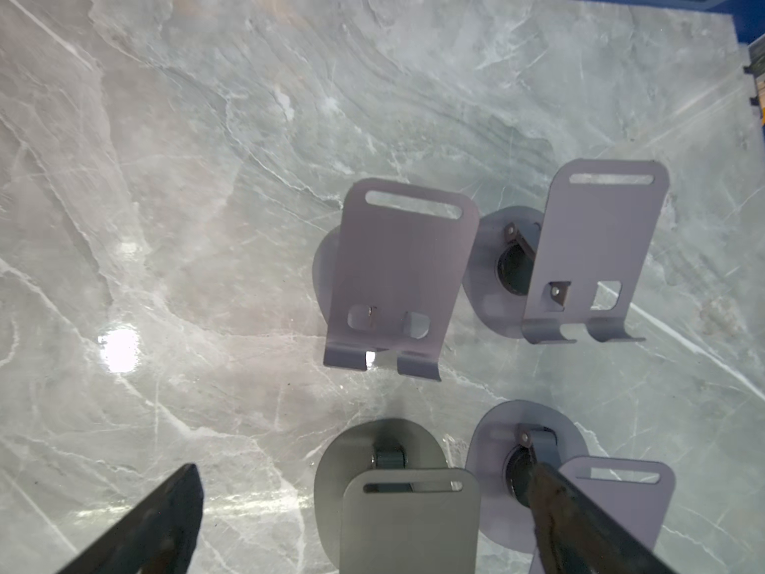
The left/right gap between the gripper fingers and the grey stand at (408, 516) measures 0.017 m to the right.
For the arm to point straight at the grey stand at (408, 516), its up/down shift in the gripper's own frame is 0.053 m down.
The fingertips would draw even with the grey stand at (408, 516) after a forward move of 0.024 m.
